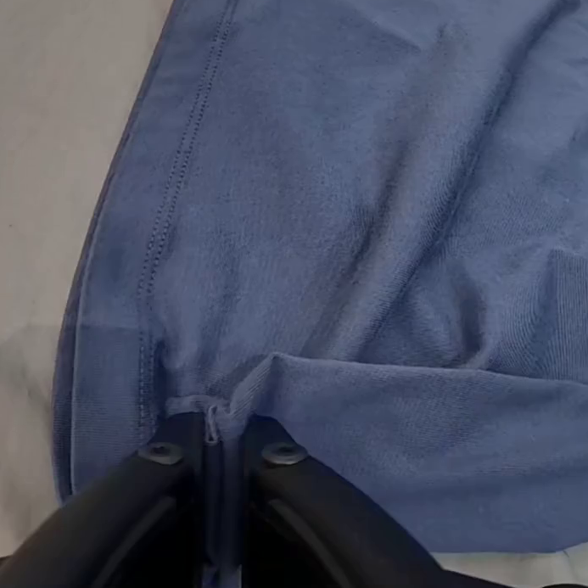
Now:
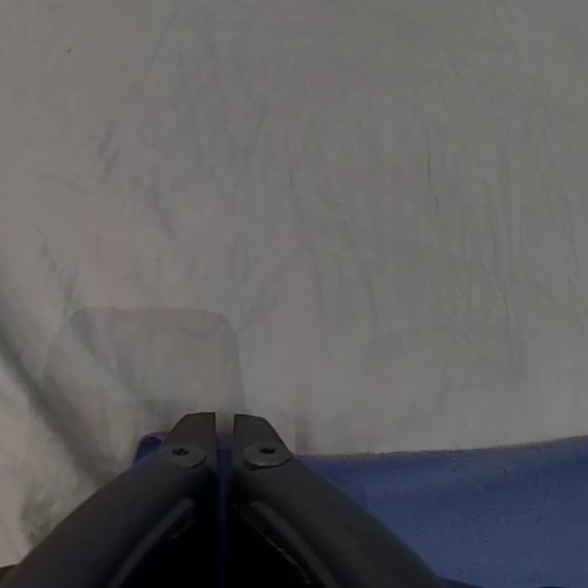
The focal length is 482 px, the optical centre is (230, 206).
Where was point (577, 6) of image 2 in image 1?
out of view
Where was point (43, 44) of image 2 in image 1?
out of view
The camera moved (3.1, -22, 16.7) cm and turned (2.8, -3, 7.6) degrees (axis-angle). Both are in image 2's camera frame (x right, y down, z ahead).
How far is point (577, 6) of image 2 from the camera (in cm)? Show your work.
Match in image 1: out of view, so can't triangulate
Depth by eye ≈ 28.0 cm
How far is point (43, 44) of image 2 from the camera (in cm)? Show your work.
Match in image 1: out of view, so can't triangulate
Depth by eye ≈ 19.0 cm
